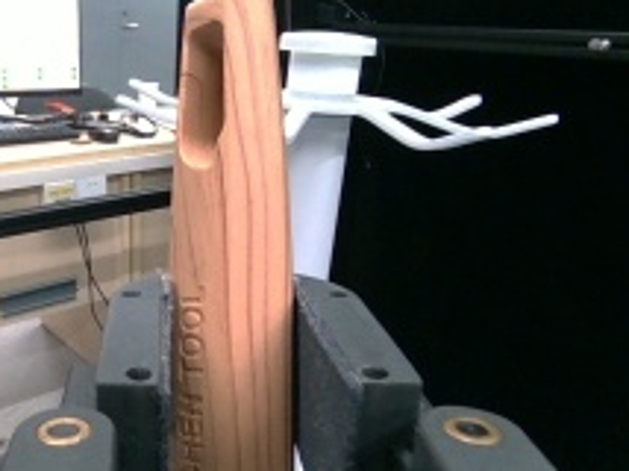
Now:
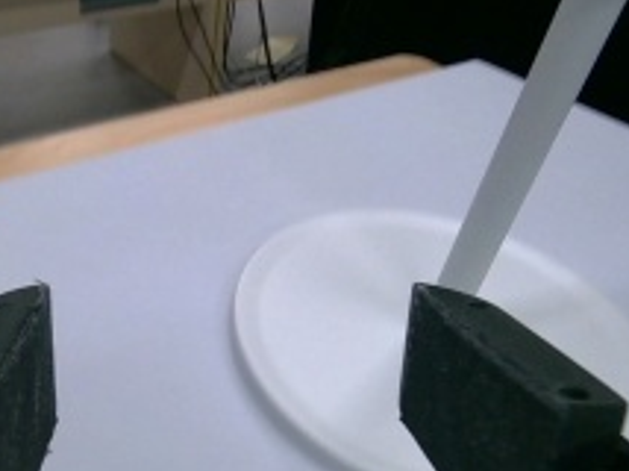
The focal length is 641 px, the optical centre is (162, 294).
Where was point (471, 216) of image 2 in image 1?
out of view
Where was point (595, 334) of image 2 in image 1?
out of view
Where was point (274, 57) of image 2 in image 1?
hidden
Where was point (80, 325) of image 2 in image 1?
out of view
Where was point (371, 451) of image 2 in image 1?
out of view
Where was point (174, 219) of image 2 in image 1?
out of view
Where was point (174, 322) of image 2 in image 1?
out of view
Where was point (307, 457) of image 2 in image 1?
out of view
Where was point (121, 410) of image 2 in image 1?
out of view
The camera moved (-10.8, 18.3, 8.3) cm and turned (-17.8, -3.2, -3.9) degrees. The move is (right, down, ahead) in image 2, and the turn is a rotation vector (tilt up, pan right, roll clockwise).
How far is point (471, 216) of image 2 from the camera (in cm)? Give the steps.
Same point in image 1: out of view, so can't triangulate
Estimated depth ≈ 28.8 cm
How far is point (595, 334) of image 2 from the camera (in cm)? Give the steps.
Same point in image 1: out of view, so can't triangulate
Estimated depth ≈ 32.6 cm
